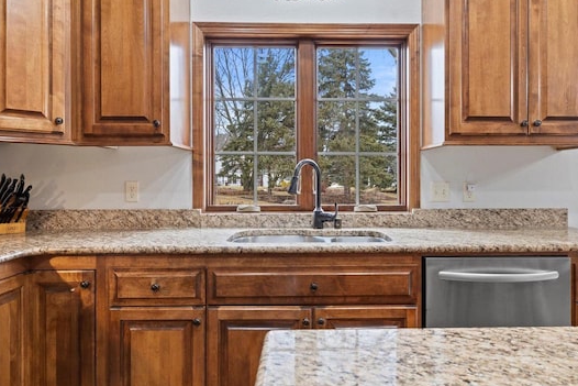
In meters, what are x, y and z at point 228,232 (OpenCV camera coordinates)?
(-0.32, 0.21, 2.33)

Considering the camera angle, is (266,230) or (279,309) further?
(266,230)

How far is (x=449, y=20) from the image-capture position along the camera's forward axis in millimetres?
2095

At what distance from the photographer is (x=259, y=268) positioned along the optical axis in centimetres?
187

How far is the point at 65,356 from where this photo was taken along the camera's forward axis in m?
1.88

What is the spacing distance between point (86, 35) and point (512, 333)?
2.17 meters

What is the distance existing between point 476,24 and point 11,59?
212 cm

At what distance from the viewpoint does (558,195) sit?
246cm

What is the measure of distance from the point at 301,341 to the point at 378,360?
156mm

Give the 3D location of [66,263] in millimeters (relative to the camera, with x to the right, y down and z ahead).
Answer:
(-923, 292, 1884)

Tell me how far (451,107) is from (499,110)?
0.77ft

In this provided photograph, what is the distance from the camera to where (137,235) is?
2.17 meters

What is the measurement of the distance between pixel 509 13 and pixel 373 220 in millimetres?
1256

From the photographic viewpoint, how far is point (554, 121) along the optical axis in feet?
6.86

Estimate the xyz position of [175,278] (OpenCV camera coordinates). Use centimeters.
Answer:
(-48, 36, 188)

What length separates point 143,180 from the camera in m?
2.54

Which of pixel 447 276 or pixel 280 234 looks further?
pixel 280 234

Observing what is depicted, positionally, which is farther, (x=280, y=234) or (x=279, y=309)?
(x=280, y=234)

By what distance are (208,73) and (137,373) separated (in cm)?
164

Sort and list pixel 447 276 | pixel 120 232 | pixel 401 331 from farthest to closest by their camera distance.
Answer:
pixel 120 232 > pixel 447 276 > pixel 401 331

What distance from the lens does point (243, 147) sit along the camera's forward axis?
265cm

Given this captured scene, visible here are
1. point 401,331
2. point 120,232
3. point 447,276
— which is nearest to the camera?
point 401,331

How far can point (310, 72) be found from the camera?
258cm
